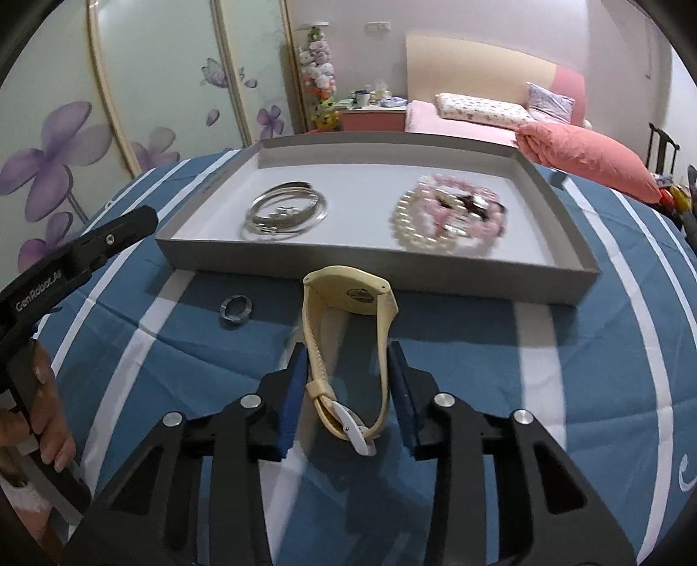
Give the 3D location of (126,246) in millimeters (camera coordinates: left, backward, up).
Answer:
(123, -110, 20)

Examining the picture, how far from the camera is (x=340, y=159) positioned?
0.296 meters

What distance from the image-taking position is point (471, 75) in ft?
4.502

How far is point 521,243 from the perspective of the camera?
0.595ft

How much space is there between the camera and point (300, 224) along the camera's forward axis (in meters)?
0.217

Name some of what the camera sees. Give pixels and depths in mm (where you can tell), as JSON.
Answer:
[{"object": "cream watch", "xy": [349, 330], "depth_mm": 149}, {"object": "grey tray", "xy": [374, 266]}, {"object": "dark ring", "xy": [236, 308]}]

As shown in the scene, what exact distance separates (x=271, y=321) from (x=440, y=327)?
0.327ft

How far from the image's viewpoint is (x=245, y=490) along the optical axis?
0.141 ft

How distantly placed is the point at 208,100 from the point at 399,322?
4.838ft

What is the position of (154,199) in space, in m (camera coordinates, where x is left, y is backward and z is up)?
(0.302, -0.325, 0.130)

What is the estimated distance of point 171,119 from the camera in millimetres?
826

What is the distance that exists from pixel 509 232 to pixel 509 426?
176mm

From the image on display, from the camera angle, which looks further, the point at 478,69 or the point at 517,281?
the point at 478,69

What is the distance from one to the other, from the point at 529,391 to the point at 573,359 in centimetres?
4.2

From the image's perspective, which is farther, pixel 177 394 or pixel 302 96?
pixel 302 96

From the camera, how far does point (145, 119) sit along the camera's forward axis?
0.690 meters

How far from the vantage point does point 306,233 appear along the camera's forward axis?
209 millimetres
